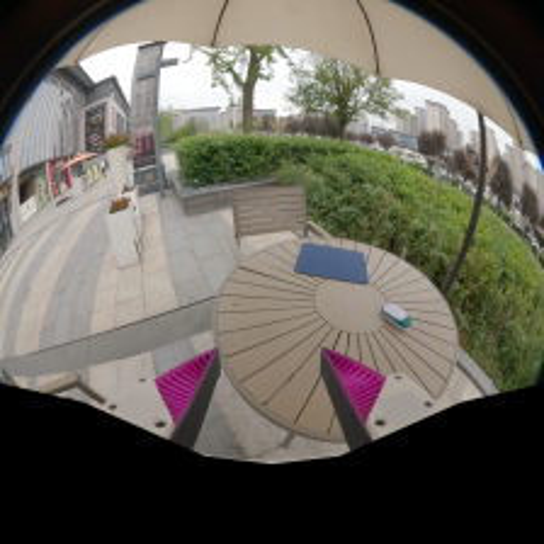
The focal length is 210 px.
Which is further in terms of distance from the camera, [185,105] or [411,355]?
[185,105]

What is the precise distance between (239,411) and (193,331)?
0.676m

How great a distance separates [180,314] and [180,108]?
17.239 feet

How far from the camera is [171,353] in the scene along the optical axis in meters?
1.244

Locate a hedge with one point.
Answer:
[365,183]

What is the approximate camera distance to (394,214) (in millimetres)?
1840

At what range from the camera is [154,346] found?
1.265 metres

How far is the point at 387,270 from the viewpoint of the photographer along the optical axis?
73.1 cm

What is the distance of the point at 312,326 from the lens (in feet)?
1.728

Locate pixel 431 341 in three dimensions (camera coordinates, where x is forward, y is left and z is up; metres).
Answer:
(0.457, -0.458, -0.202)

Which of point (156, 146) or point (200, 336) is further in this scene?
point (156, 146)

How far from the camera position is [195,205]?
308.4 cm

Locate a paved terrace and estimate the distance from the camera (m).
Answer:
(98, 268), 1.872 m

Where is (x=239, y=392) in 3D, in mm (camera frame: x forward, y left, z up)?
(383, 68, -249)

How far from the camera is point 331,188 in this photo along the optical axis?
2579 millimetres

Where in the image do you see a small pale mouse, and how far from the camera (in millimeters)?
(399, 314), 521 millimeters

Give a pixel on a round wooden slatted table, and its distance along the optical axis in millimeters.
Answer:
(304, 329), 519 millimeters

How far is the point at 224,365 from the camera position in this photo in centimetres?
43.0

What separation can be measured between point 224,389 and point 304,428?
0.923 m

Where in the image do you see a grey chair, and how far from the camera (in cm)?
[270, 214], 128.4 cm

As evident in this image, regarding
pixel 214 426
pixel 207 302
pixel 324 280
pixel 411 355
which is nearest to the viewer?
pixel 411 355

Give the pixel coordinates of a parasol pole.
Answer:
(482, 161)

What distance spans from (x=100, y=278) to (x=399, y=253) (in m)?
3.144
